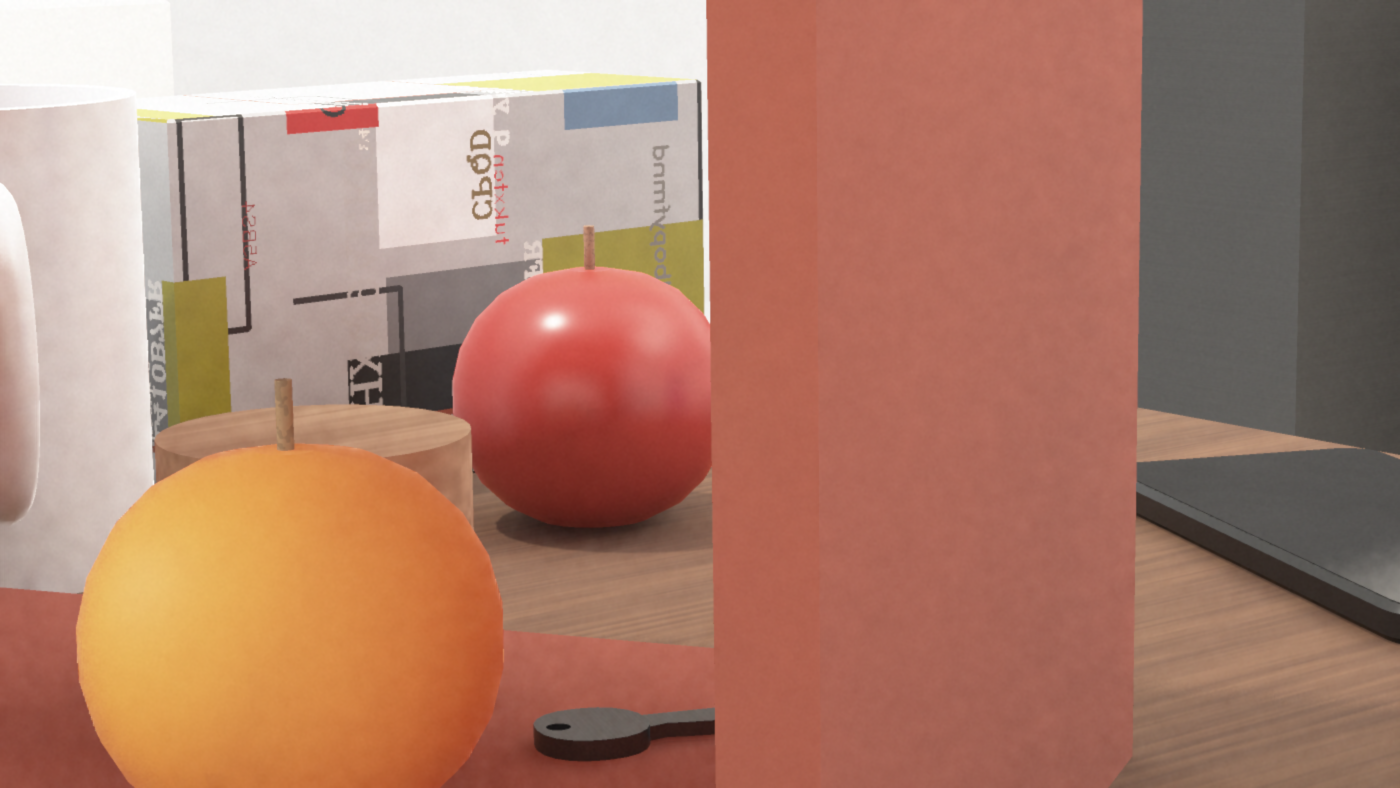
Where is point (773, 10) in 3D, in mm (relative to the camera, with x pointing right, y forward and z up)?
(8, 325, 43)

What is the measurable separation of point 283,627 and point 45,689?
0.126 m

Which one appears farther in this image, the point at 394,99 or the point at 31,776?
the point at 394,99

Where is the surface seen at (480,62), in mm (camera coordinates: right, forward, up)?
(-289, 3854, 437)

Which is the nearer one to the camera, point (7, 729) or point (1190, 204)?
point (7, 729)

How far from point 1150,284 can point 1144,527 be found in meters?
1.771

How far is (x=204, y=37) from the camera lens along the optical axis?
3.494 meters

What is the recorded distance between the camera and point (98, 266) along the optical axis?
62.5 cm

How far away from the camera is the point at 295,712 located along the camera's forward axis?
1.300 feet

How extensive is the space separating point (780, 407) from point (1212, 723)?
0.214 metres

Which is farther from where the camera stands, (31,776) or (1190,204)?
(1190,204)

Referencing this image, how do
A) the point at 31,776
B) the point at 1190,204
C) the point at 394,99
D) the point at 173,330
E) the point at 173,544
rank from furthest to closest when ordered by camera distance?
the point at 1190,204
the point at 394,99
the point at 173,330
the point at 31,776
the point at 173,544

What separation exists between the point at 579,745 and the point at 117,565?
8.7cm

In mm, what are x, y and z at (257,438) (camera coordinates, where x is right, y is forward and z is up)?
(-74, 490, -7)

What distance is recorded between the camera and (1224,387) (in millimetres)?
2374

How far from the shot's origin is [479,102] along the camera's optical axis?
73.6 centimetres

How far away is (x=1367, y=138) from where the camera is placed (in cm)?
232.9

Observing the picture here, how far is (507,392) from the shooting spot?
659mm

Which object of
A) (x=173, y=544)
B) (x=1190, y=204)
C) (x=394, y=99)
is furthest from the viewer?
(x=1190, y=204)

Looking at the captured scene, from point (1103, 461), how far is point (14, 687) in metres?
0.192

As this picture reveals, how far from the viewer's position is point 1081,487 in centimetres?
45.7

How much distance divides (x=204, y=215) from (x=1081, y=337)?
11.55 inches

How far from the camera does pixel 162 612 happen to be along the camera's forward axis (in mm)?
399
